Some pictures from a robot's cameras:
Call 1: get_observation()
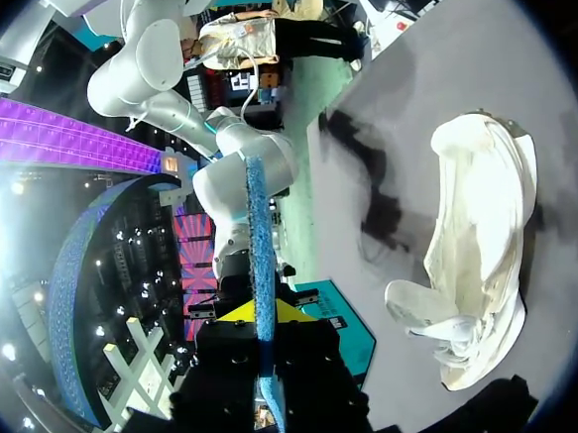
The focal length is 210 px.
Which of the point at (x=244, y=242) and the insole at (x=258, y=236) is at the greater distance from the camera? The point at (x=244, y=242)
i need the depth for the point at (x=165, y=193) 5.9m
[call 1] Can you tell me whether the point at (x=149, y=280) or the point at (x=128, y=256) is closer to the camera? The point at (x=128, y=256)
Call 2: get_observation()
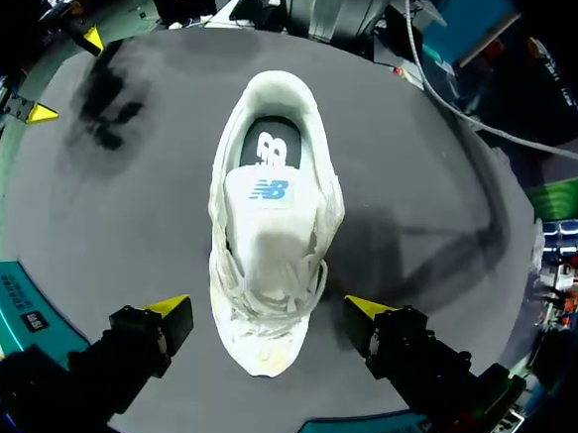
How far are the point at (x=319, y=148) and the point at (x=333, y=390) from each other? 0.3m
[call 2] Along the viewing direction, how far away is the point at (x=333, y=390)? 0.2m
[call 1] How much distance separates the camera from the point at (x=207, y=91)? 4.9m
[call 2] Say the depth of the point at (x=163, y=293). 0.2m
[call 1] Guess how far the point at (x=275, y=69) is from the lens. 4.2m
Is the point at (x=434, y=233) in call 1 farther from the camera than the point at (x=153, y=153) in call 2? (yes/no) No
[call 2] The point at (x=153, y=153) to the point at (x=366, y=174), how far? 0.3m
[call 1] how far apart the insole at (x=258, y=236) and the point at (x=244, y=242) 0.2m
